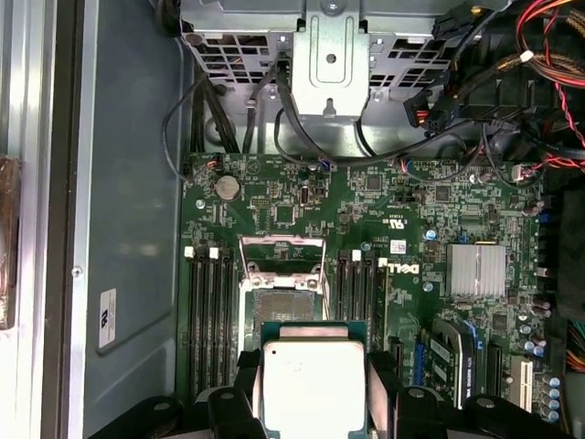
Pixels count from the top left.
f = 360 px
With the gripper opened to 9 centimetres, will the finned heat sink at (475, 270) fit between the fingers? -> yes
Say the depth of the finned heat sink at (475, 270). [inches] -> It's about 11.5 inches away.
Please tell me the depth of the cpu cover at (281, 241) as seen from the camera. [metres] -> 0.307 metres or so.
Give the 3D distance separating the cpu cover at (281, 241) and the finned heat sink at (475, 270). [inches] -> It's about 6.3 inches.
